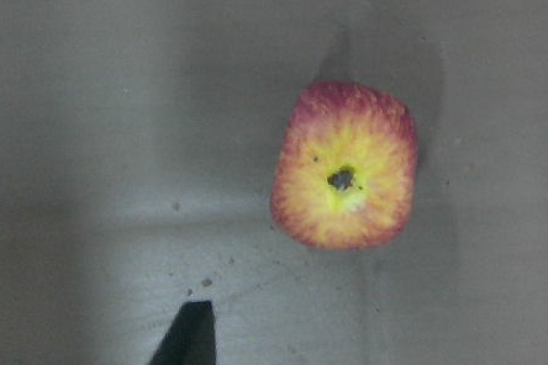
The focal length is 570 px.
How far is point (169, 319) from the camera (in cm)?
27.2
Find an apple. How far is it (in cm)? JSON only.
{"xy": [344, 176], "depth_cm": 20.5}
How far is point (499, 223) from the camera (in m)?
0.27
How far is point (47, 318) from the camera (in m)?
0.27
